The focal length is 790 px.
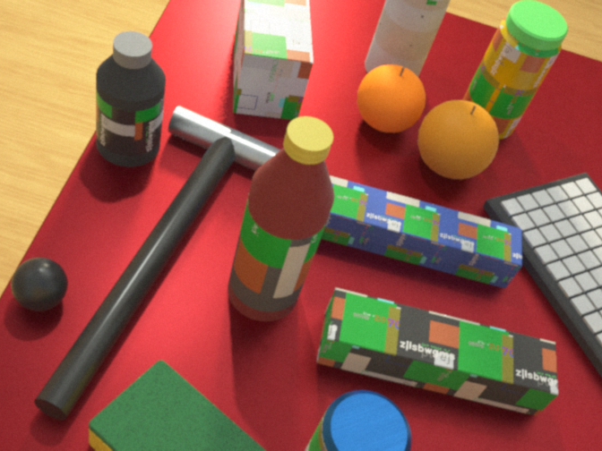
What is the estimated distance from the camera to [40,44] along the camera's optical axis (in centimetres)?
166.4

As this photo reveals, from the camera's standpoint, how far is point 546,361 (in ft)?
2.02

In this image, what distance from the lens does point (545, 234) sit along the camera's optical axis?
28.68 inches

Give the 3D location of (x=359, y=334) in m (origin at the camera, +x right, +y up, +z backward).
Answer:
(0.044, -0.082, -0.595)

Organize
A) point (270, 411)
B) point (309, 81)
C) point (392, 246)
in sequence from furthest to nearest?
point (309, 81) > point (392, 246) > point (270, 411)

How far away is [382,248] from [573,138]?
0.977 feet

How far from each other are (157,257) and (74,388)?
12.3 centimetres

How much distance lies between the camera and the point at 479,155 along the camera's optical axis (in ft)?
2.38

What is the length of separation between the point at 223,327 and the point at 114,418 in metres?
0.12

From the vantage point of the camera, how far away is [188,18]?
2.748 feet

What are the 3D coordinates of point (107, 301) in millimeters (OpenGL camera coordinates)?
(-144, -56, -589)

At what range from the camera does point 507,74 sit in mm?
747

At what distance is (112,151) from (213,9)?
249 millimetres

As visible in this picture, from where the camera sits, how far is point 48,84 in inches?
62.98

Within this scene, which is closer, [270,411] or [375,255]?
[270,411]

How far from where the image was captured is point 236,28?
814 millimetres
